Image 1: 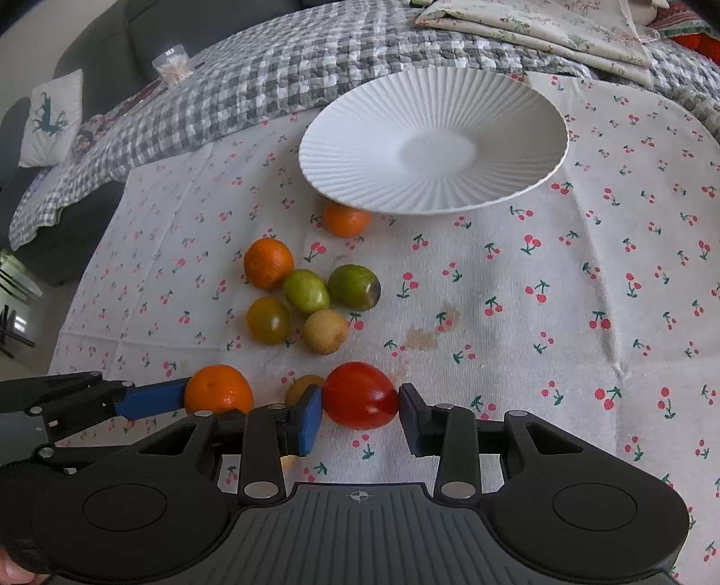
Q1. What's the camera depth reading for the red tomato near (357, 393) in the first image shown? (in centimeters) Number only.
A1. 13.4

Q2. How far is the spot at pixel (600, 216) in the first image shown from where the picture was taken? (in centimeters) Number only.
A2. 19.2

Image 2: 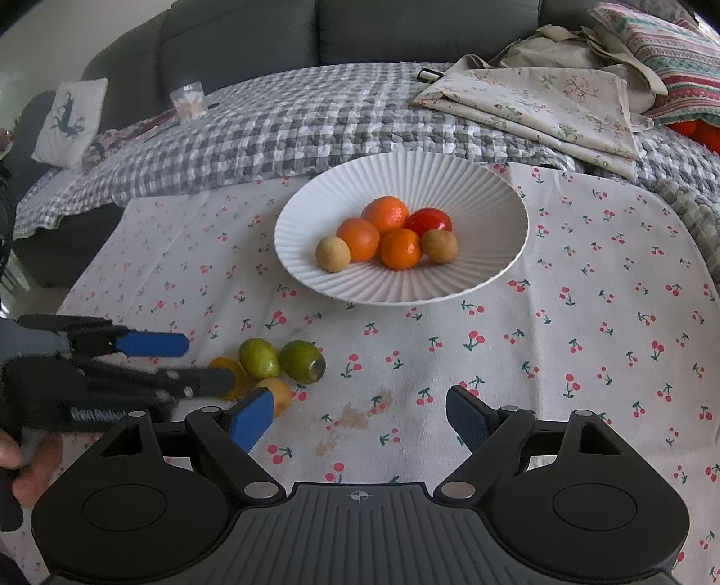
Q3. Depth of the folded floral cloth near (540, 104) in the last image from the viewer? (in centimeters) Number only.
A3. 37.0

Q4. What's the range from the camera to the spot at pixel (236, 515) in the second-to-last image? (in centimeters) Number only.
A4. 5.0

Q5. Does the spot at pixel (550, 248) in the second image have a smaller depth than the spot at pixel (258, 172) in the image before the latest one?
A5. yes

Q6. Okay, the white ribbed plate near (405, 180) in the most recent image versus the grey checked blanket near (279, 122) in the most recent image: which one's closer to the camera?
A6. white ribbed plate

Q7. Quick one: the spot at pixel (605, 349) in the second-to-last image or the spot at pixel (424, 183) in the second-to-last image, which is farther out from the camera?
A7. spot at pixel (424, 183) in the second-to-last image

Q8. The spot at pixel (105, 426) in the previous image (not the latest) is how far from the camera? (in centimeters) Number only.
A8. 23.4

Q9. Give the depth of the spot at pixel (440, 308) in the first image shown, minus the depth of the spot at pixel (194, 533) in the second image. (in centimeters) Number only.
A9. 15.7

